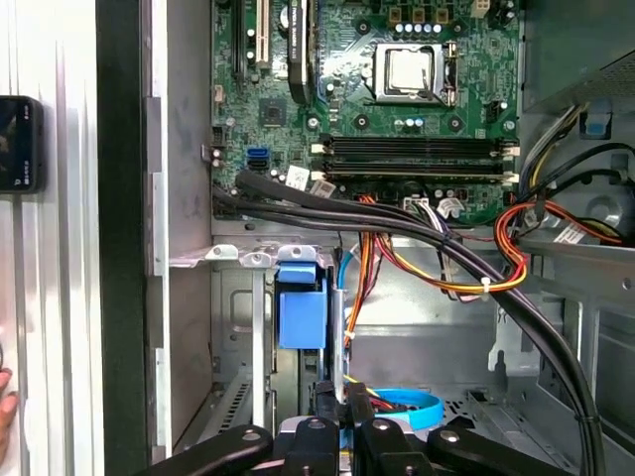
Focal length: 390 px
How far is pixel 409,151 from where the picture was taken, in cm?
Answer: 30.6 centimetres.
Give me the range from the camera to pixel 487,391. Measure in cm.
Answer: 33.8 centimetres.
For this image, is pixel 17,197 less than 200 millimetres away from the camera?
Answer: No.
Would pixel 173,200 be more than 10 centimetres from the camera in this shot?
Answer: Yes.
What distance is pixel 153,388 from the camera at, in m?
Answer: 0.170 metres.
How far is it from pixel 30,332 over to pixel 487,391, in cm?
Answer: 40.4 centimetres.
